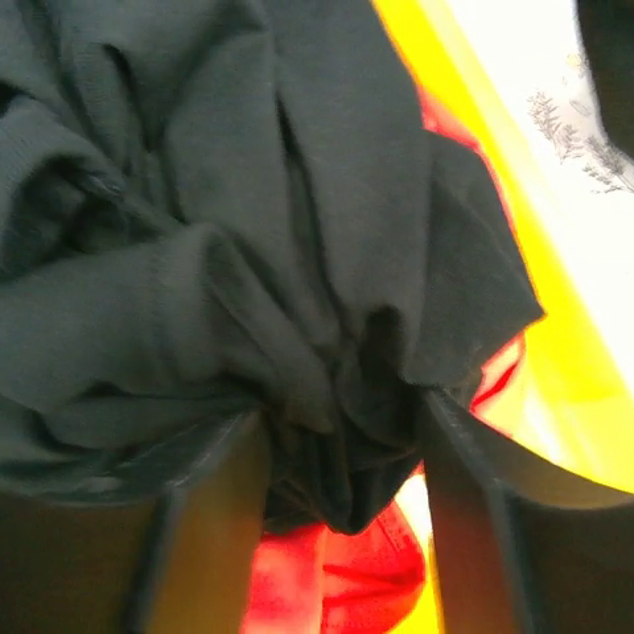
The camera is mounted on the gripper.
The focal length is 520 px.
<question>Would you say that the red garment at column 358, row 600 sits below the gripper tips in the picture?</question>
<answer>yes</answer>
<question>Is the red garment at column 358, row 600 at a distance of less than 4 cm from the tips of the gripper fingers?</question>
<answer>no</answer>
